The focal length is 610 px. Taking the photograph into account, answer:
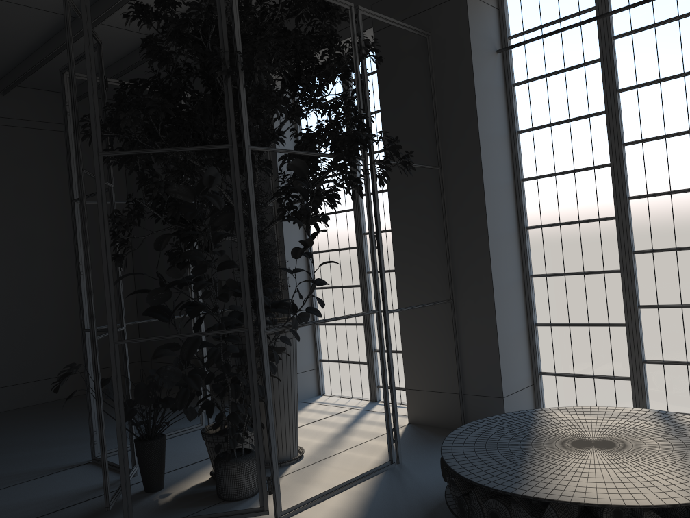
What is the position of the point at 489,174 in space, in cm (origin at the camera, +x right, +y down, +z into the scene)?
(119, -70, 501)

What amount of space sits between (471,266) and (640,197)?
1377mm

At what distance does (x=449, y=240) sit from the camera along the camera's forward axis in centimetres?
517

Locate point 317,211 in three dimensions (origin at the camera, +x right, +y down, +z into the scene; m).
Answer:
(-0.20, -0.35, 4.45)

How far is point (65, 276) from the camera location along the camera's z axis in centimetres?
856

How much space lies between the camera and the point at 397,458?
448 cm

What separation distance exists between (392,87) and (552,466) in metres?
3.60

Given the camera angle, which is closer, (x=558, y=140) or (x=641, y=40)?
(x=641, y=40)

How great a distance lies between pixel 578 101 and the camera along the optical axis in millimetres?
4937

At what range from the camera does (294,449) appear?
4.77 metres

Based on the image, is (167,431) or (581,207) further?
(167,431)

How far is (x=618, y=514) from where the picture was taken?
268cm

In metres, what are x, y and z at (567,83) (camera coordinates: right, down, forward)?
(1.83, -1.44, 4.99)

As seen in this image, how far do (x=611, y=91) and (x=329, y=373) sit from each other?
417cm

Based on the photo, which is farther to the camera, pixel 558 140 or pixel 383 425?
pixel 383 425

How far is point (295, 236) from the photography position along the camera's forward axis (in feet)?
23.1

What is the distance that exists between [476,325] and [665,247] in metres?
1.53

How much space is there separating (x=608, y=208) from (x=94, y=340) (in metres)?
3.92

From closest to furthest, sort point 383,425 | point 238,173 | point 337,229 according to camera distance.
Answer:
1. point 238,173
2. point 383,425
3. point 337,229

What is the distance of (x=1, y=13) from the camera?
6101mm

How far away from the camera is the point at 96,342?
3.92m

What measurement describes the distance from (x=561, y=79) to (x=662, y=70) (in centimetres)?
77

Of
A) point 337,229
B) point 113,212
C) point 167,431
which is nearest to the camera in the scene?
point 113,212
